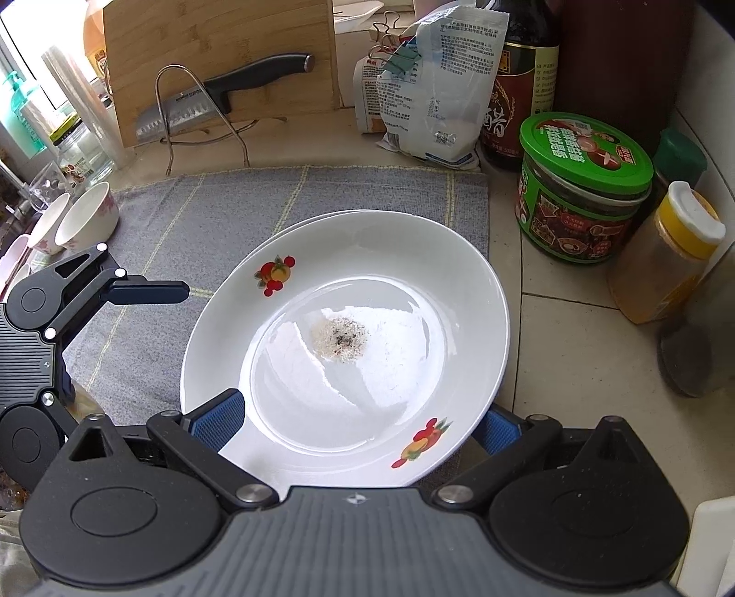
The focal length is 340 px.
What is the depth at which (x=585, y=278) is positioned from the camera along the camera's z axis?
21.0 centimetres

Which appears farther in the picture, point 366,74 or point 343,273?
point 366,74

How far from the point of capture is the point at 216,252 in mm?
293

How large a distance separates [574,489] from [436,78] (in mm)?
283

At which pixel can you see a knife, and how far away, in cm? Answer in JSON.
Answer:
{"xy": [221, 101], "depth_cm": 29.2}

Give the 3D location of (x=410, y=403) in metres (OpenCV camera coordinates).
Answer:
(0.025, 0.040, 0.151)

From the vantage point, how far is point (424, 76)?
226mm

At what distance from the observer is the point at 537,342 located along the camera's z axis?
197 mm

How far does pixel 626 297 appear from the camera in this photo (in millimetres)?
184

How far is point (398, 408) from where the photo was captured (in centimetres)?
15.3

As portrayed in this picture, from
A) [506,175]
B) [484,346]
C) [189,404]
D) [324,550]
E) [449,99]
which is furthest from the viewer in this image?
[506,175]

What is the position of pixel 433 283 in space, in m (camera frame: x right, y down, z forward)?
(0.040, -0.016, 0.172)

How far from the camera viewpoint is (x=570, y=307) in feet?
0.666

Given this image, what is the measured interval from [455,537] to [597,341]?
205 mm

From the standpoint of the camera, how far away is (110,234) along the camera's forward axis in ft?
1.163

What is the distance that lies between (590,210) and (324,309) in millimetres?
177

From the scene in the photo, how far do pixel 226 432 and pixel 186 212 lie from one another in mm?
305

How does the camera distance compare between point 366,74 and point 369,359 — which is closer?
point 369,359
